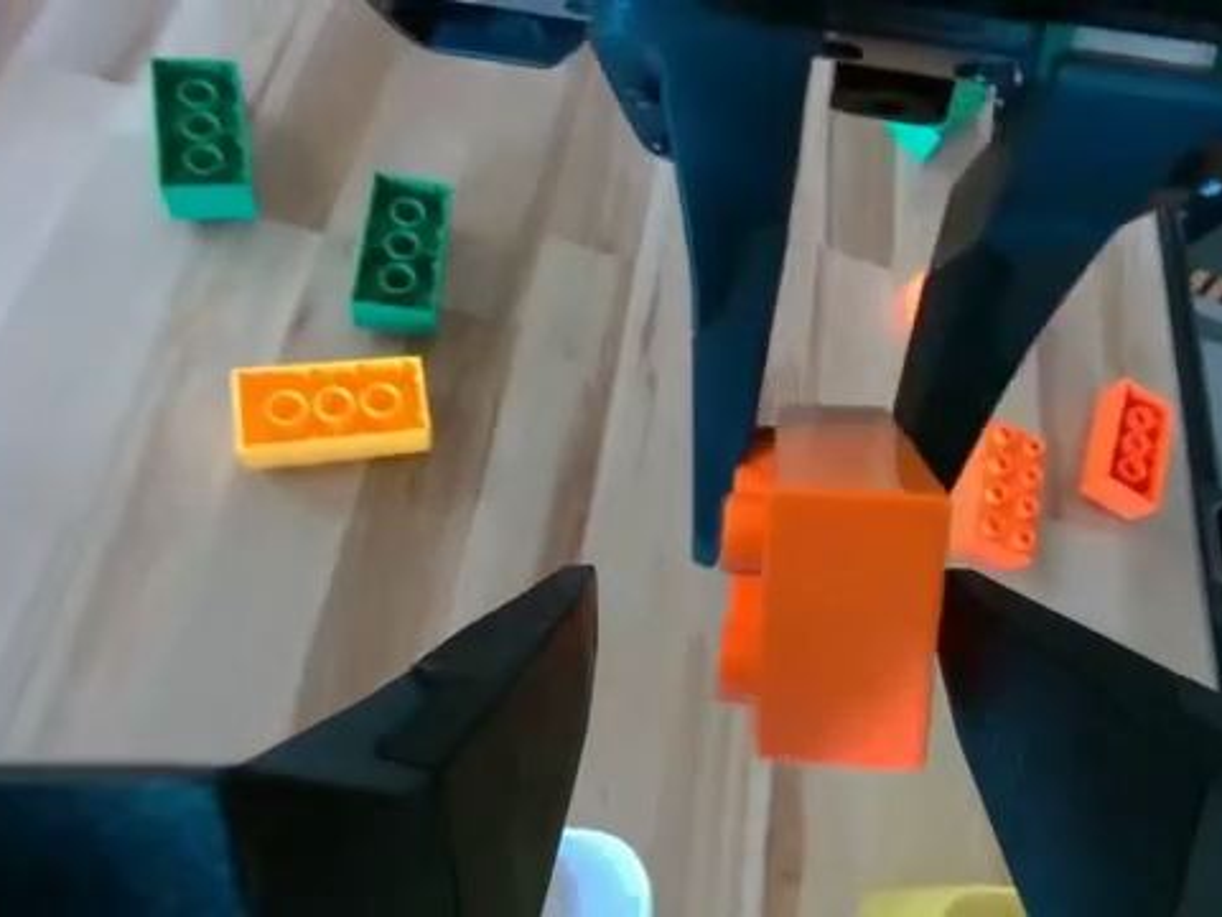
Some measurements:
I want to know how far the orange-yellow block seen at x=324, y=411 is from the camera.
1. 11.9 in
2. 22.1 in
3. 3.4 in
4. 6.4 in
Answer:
1.
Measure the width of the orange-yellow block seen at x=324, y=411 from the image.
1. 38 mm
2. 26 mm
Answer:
1.
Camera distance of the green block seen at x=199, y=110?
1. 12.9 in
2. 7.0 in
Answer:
1.
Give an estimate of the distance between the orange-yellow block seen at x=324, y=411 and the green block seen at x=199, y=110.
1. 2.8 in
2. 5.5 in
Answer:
2.
